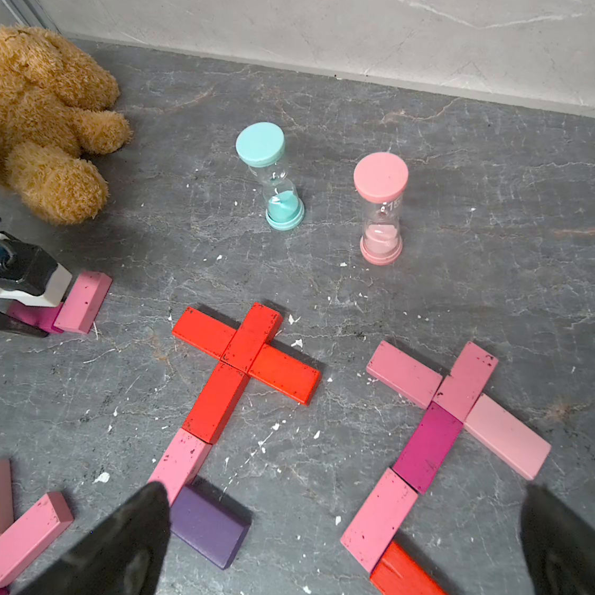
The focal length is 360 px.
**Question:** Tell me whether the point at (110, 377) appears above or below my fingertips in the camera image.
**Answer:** above

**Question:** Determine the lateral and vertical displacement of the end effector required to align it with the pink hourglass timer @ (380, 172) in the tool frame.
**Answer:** 0.022 meters right, 0.044 meters up

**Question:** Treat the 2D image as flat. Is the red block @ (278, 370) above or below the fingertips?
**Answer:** above

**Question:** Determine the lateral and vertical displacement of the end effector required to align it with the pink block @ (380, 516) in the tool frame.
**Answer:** 0.022 meters right, 0.166 meters down

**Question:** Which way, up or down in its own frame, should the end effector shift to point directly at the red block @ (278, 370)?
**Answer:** down

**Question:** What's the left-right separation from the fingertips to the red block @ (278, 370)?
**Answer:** 0.065 meters left

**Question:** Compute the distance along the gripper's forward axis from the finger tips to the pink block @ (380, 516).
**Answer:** around 0.106 meters

